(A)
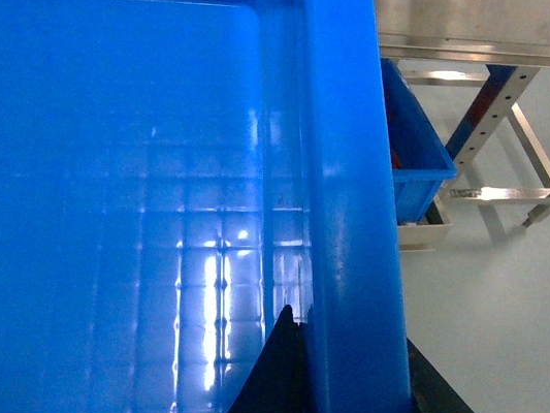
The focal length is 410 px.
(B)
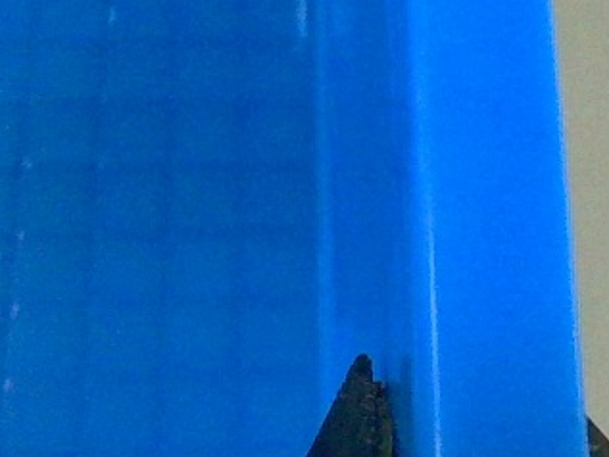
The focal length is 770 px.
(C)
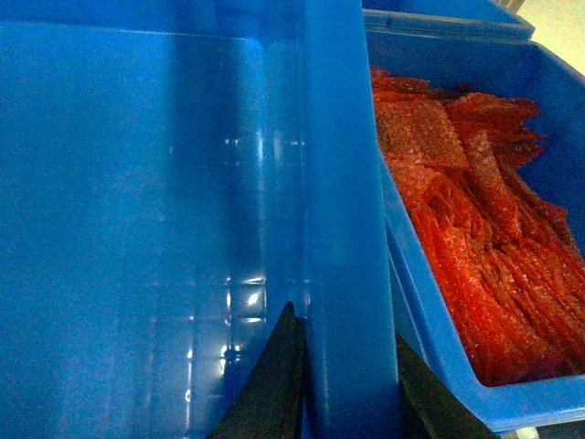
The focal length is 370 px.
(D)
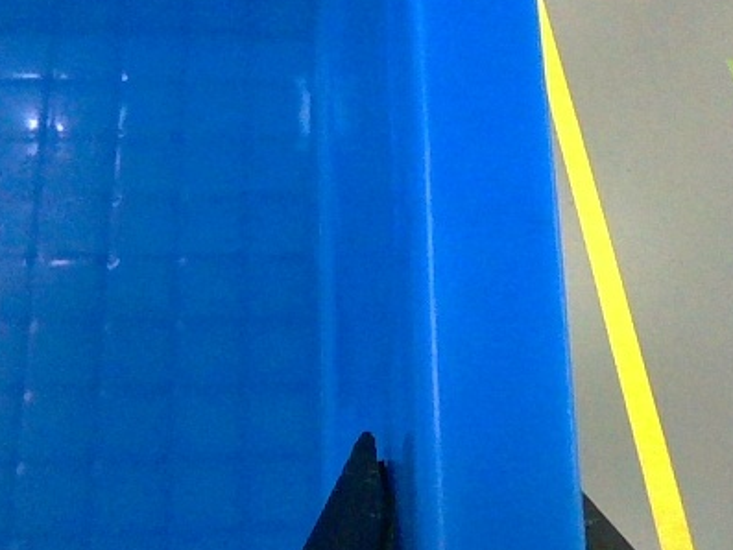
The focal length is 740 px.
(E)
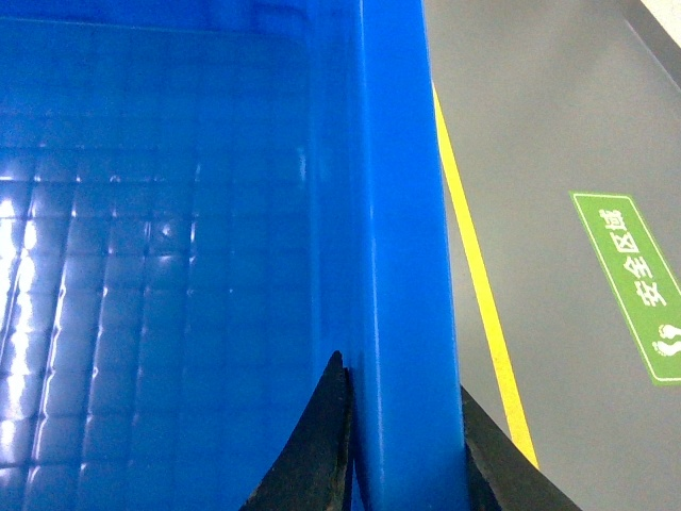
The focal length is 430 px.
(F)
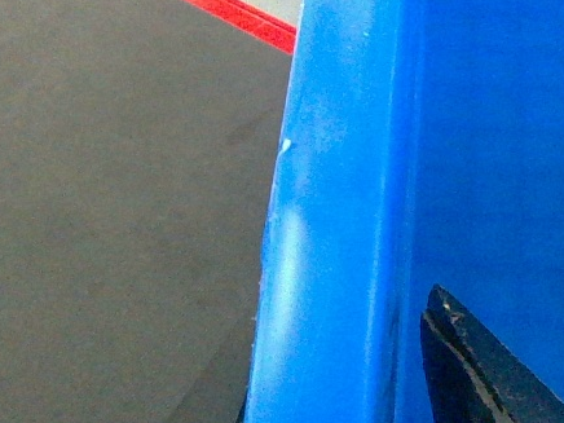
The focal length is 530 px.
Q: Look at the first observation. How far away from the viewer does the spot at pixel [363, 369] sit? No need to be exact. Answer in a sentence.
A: The scene depth at the spot at pixel [363, 369] is 67 mm.
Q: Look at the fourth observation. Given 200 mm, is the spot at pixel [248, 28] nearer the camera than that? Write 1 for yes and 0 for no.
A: 0
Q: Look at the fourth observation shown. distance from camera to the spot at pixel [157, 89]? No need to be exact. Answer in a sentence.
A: In camera coordinates, the spot at pixel [157, 89] has a depth of 246 mm.
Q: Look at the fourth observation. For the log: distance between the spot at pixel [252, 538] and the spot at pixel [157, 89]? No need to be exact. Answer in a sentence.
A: The 3D distance between the spot at pixel [252, 538] and the spot at pixel [157, 89] comes to 145 mm.
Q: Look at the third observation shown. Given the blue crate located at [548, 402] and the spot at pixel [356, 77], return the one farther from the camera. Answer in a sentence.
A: Between the spot at pixel [356, 77] and the blue crate located at [548, 402], the one that lies farther from the camera is the blue crate located at [548, 402].
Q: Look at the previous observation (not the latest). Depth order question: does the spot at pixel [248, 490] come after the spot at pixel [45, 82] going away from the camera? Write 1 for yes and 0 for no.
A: 0
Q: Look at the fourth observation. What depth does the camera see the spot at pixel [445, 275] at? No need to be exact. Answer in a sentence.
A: The scene depth at the spot at pixel [445, 275] is 73 mm.
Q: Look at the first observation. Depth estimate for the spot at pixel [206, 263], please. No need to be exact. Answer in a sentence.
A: The range from the camera to the spot at pixel [206, 263] is 232 mm.
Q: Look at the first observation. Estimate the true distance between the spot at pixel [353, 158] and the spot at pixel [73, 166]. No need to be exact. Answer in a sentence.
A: The straight-line distance between the spot at pixel [353, 158] and the spot at pixel [73, 166] is 213 mm.
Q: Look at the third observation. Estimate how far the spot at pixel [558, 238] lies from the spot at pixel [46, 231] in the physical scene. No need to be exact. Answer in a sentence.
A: The real-world distance between the spot at pixel [46, 231] and the spot at pixel [558, 238] is approximately 463 mm.
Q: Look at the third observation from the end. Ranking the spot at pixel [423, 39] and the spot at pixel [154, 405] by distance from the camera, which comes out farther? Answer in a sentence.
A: Comparing the spot at pixel [423, 39] with the spot at pixel [154, 405], the object at greater depth is the spot at pixel [154, 405].
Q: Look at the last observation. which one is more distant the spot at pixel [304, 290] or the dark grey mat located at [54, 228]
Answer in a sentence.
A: Between the spot at pixel [304, 290] and the dark grey mat located at [54, 228], the one lying at greater depth is the dark grey mat located at [54, 228].
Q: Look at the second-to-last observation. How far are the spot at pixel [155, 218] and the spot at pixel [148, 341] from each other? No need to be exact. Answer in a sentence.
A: Going straight from the spot at pixel [155, 218] to the spot at pixel [148, 341] covers 67 mm.
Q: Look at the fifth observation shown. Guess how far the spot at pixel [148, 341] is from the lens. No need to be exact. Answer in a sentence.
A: The distance between the lens and the spot at pixel [148, 341] is 215 mm.
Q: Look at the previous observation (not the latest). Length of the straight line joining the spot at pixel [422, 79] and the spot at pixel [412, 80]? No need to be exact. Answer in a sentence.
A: A string stretched from the spot at pixel [422, 79] to the spot at pixel [412, 80] would measure 2 mm.
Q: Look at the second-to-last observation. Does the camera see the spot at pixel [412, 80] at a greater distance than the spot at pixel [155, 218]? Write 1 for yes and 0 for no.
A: 0
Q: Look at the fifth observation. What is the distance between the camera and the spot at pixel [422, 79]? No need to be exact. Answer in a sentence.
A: Relative to the camera, the spot at pixel [422, 79] sits at a depth of 84 mm.
